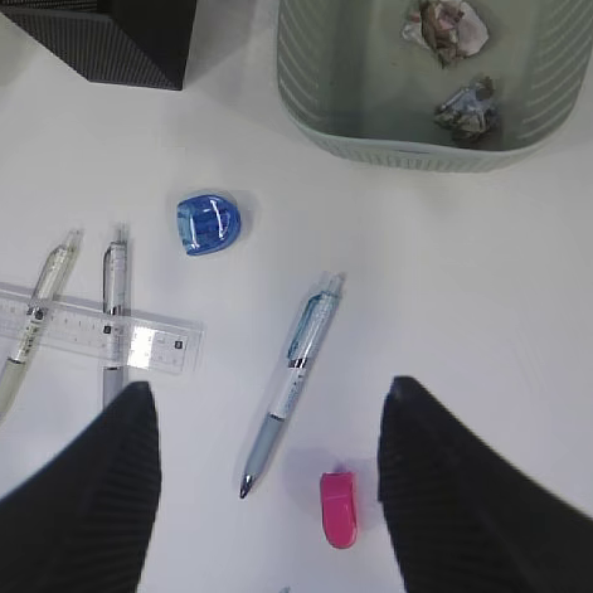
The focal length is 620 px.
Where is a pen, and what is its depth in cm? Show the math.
Pixel: (320, 310)
Opposite edges: (240, 497), (334, 276)
Span in pixels = √((334 − 240)² + (497 − 276)²) = 240 px
Real span ≈ 15.0 cm
Distance from the camera = focal length × real span / span in pixels = 620 × 15.0 / 240 = 38.8 cm
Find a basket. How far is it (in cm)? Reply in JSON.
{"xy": [361, 90], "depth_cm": 39.9}
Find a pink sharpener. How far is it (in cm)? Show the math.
Pixel: (339, 516)
Opposite edges: (322, 511), (355, 510)
Span in pixels = √((355 − 322)² + (511 − 510)²) = 33 px
Real span ≈ 1.8 cm
Distance from the camera = focal length × real span / span in pixels = 620 × 1.8 / 33 = 33.8 cm
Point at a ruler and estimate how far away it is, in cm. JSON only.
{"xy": [160, 344], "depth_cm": 41.2}
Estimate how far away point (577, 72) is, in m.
0.305
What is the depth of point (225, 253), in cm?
41.1
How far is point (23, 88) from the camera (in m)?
0.453
